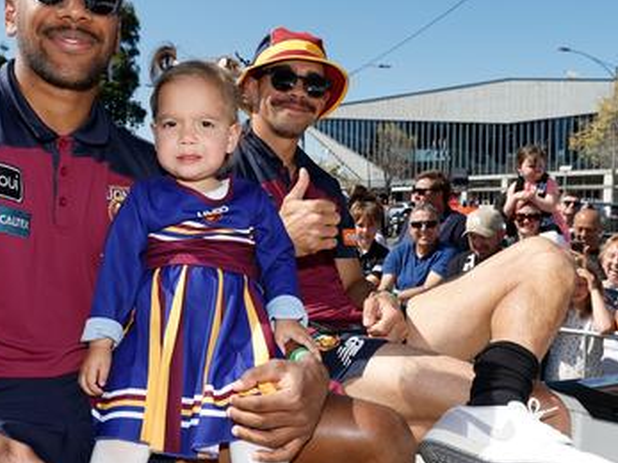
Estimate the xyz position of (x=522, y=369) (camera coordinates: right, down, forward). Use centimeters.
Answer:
(61, 40, 226)

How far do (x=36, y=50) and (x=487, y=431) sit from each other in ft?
5.00

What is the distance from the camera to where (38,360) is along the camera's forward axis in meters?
1.80

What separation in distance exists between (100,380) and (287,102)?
1.51 metres

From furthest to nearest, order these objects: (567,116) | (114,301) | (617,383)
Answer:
(567,116) → (617,383) → (114,301)

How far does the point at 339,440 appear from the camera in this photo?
1.88m

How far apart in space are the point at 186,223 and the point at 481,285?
1.13m

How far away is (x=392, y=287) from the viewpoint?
6916 mm

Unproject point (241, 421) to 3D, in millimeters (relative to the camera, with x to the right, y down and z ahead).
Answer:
(-153, 427, 1721)

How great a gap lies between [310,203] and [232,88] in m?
0.41

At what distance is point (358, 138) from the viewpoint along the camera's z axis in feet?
264

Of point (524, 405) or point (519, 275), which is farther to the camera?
point (519, 275)

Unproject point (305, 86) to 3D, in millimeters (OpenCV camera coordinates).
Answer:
(-16, -555, 2955)

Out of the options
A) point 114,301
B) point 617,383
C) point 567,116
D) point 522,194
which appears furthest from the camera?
point 567,116

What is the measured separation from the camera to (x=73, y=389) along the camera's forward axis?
1.86 meters

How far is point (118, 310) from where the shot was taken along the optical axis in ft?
5.90

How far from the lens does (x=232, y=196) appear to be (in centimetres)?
211

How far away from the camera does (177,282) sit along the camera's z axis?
191 centimetres

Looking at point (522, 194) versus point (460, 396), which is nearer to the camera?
point (460, 396)

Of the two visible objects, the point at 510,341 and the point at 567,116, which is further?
the point at 567,116

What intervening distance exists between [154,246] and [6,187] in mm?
400

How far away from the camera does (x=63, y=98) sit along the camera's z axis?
80.0 inches

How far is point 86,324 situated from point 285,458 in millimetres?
564
